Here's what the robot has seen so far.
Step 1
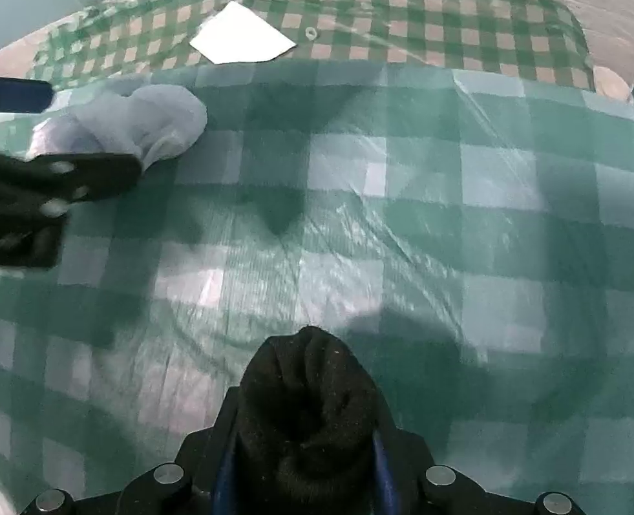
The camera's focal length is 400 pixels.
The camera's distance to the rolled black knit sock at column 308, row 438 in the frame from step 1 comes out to nine centimetres.
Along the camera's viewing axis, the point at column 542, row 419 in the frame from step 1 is thirteen centimetres out.
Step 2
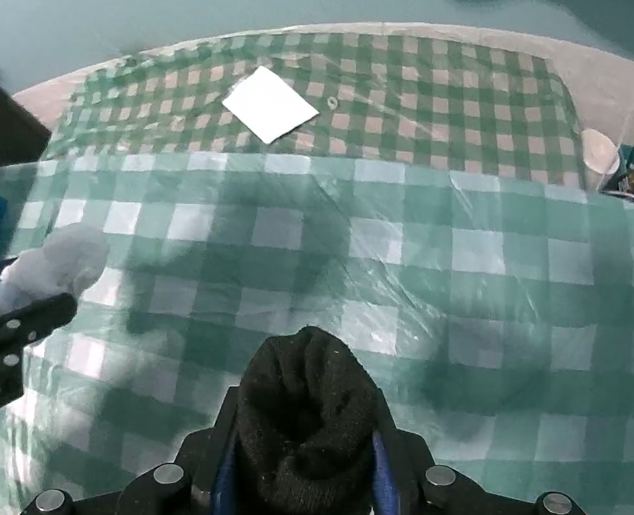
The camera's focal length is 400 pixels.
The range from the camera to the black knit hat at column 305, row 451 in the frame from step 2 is eight centimetres.
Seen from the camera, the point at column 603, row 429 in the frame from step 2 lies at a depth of nineteen centimetres.
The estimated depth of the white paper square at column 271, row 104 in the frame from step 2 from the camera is seventy-two centimetres.
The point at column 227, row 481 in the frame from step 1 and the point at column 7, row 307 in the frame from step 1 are twenty-one centimetres apart.
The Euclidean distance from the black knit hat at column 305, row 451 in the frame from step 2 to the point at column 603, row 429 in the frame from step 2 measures twenty-two centimetres.
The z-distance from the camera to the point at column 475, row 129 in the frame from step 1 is seventeen centimetres.
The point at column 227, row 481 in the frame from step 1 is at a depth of seven centimetres.
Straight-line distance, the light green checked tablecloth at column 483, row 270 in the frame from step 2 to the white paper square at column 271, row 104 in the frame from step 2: sixty centimetres.
